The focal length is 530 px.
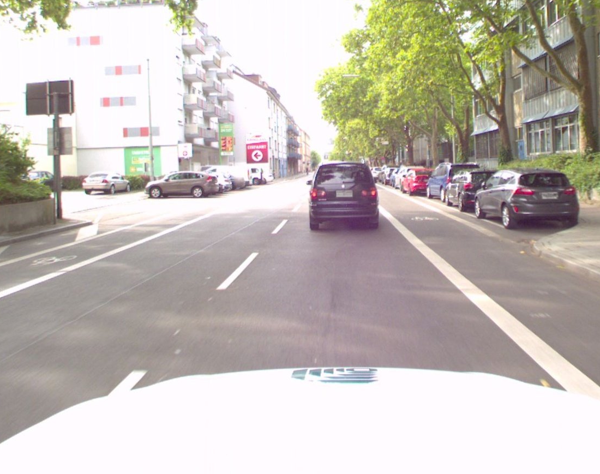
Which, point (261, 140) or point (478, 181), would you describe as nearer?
point (478, 181)

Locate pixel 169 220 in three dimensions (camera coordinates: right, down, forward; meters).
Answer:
(-4.37, -0.65, 18.37)

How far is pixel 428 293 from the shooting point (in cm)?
670

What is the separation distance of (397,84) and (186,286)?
23.8m

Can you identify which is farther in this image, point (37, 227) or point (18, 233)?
point (37, 227)

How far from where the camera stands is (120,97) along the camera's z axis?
4787 cm

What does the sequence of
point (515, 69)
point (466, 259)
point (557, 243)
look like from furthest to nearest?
point (515, 69), point (557, 243), point (466, 259)

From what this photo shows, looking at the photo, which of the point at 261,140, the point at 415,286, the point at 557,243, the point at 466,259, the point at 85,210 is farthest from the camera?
the point at 261,140

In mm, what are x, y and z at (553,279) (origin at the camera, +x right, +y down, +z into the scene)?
(3453, 541, 7136)

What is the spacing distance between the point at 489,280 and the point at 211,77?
183 ft

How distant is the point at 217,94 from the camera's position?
211ft

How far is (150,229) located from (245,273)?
7940 mm

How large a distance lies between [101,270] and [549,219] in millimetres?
10189

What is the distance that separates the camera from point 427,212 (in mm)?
17387

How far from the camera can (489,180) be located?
14.5 metres

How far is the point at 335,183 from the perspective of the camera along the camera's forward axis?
12376 millimetres

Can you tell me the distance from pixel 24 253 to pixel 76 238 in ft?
7.66

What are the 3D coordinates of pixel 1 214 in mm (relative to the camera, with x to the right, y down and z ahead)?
(-8039, -699, 14870)

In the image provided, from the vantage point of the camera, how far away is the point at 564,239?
9823mm

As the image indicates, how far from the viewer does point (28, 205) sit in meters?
16.1

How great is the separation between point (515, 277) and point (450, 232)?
5.31 meters

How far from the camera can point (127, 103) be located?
47857 millimetres

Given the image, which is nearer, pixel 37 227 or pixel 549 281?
pixel 549 281
